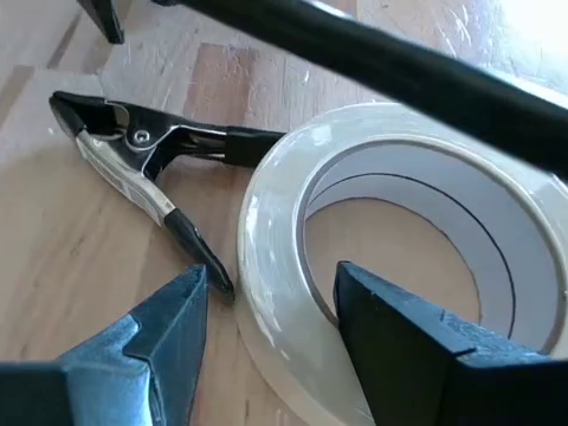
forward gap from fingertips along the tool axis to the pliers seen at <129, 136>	0.035m
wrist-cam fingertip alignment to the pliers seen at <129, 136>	Left 0.047m, up 0.035m
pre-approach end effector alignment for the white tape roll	Right 0.031m, up 0.032m
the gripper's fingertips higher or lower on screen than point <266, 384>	Higher
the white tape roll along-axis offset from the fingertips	0.023m
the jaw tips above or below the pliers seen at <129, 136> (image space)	Below
